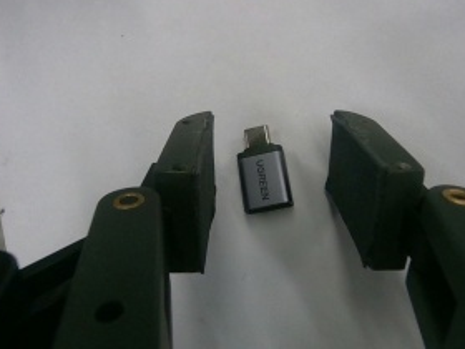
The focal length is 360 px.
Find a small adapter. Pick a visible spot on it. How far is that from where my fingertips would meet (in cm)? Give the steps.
Where the fingertips would meet: at (275, 170), depth ≈ 11.2 cm
Small adapter: at (261, 160), depth ≈ 10.5 cm
Ahead = object depth - fingertip depth = 10.5 - 11.2 = -0.7 cm
Right of the fingertips ≈ -0.5 cm
Down from the fingertips ≈ -0.3 cm
Distance = √(ahead² + right² + down²) = √((-0.7)² + (-0.5)² + (-0.3)²) = 0.9 cm
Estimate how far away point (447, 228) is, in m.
0.061
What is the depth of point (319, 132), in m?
0.113
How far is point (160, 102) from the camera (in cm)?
13.0
